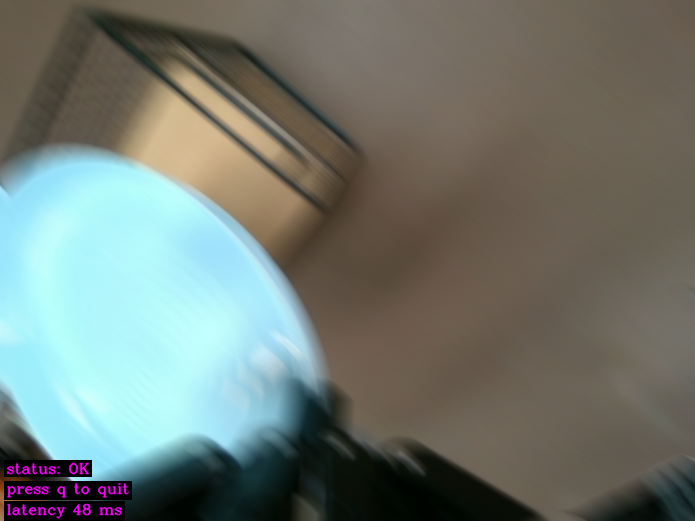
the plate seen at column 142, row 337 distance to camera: 0.202 m
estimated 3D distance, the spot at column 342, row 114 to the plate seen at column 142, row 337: 0.342 m
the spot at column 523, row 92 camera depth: 0.437 m
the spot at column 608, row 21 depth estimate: 0.403 m
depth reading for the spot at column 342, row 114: 0.464 m
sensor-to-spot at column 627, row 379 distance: 0.571 m
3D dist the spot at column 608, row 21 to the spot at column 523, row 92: 0.095 m
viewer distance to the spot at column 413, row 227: 0.512 m
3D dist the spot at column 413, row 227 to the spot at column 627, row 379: 0.370 m
